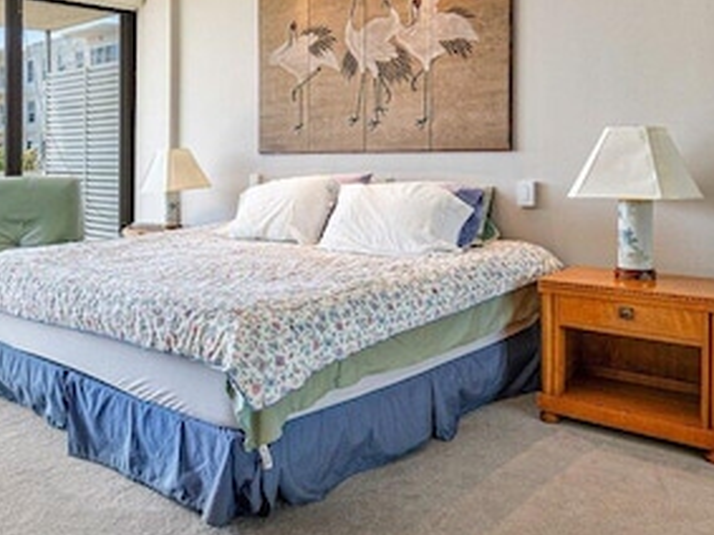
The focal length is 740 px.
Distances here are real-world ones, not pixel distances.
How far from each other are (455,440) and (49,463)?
1545mm

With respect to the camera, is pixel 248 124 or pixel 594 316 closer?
pixel 594 316

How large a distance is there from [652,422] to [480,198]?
1.24 m

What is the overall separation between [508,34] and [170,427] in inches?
99.3

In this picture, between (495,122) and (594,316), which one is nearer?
(594,316)

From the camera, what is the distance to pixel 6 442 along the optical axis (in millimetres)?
2806

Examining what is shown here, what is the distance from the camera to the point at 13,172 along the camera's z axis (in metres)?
4.94

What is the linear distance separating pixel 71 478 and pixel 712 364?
90.3 inches

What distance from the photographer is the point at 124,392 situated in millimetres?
2586

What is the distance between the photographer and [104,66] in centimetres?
555

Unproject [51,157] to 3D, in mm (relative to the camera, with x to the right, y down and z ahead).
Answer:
(-2397, -852, 5421)

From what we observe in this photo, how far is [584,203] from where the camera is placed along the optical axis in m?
3.67

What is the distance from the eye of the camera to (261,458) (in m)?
2.28

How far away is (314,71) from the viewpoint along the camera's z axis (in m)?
4.45

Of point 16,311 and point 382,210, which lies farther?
point 382,210

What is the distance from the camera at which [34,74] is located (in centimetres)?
501

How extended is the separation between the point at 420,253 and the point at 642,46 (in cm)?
134

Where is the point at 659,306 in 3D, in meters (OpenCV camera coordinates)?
(1.10, 0.12, 2.99)

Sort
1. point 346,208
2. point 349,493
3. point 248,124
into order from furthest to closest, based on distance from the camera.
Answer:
1. point 248,124
2. point 346,208
3. point 349,493

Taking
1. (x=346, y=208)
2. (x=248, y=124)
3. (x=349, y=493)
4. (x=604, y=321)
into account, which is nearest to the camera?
(x=349, y=493)

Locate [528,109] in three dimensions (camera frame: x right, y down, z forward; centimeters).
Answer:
(83, -79, 375)

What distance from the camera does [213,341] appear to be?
2.23 meters

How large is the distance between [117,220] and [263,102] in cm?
179
